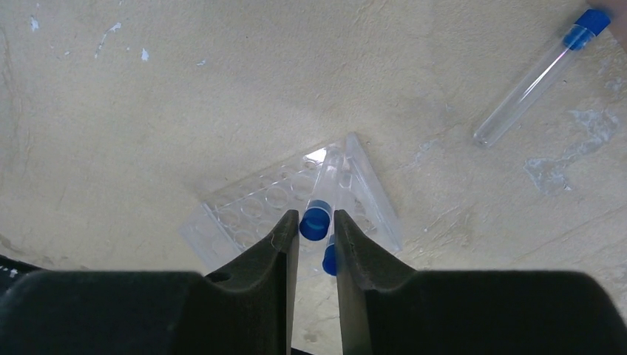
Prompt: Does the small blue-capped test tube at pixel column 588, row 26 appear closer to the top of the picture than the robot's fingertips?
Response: Yes.

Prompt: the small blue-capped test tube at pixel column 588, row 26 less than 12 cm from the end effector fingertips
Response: No.

